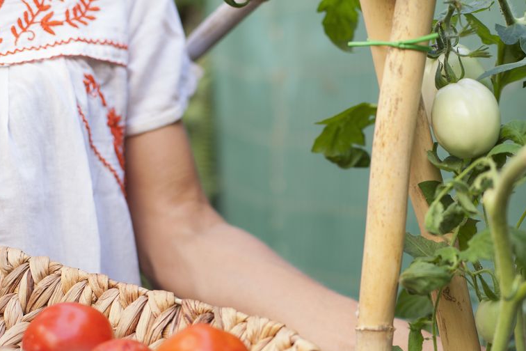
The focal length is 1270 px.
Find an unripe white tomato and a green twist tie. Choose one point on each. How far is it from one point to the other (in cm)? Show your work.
Unripe white tomato: pixel (466, 118), depth ≈ 103.5 cm
Green twist tie: pixel (399, 44), depth ≈ 99.5 cm
Offset across the image ≈ 7.7 cm
Depth offset = 103.5 - 99.5 = 4.0 cm
Total distance = √(offset across the image² + depth offset²) = √(7.7² + 4.0²) = 8.7 cm
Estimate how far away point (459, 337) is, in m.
1.118
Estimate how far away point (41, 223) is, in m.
1.417
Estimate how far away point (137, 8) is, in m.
1.519
